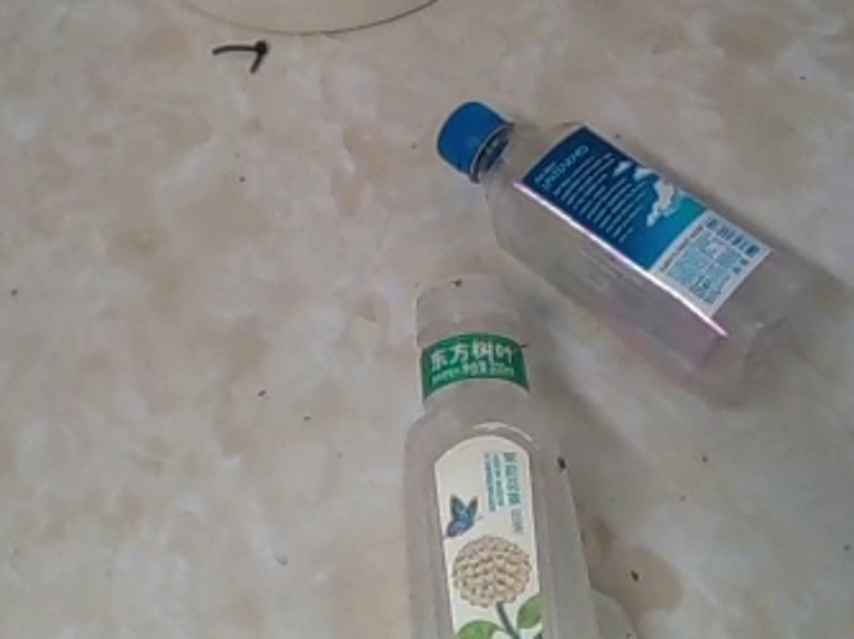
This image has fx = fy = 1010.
Query: How far past the fingertips, in the pointing direction, is the blue-labelled bottle at 635,241?
Result: about 26.5 centimetres
Query: By how much, and which way, is the blue-labelled bottle at 635,241 off to the side of the gripper?
Result: 10.2 centimetres right
